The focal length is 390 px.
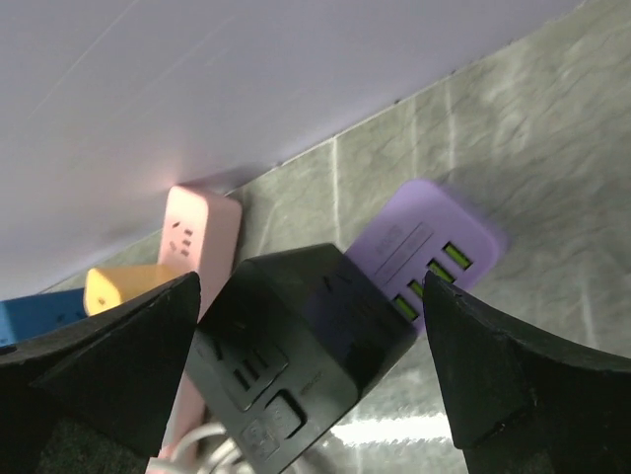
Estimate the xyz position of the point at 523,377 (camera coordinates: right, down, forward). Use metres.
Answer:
(0.037, 0.027, 0.072)

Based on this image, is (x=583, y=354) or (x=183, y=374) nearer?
(x=583, y=354)

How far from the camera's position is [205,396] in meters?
0.14

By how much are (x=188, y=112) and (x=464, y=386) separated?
0.457 feet

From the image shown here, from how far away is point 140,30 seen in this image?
0.352ft

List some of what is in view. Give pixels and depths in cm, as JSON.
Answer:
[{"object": "pink strip", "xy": [202, 232], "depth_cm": 22.3}, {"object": "purple power strip", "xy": [429, 242], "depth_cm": 15.8}, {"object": "black cube plug", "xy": [296, 346], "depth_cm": 11.9}]

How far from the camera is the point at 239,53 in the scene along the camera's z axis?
0.13 metres

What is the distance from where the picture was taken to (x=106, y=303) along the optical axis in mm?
204

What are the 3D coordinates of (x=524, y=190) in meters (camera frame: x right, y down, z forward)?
(0.087, -0.019, 0.167)

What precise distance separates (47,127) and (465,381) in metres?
0.16

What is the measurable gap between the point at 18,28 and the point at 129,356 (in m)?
0.09

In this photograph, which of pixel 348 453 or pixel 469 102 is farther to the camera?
pixel 348 453

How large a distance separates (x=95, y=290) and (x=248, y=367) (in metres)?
0.13

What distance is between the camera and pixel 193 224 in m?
0.23

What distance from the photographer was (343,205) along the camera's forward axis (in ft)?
0.69

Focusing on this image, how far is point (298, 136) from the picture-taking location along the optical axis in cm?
21.2

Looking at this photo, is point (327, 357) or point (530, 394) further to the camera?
point (327, 357)

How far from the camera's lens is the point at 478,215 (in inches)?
6.03
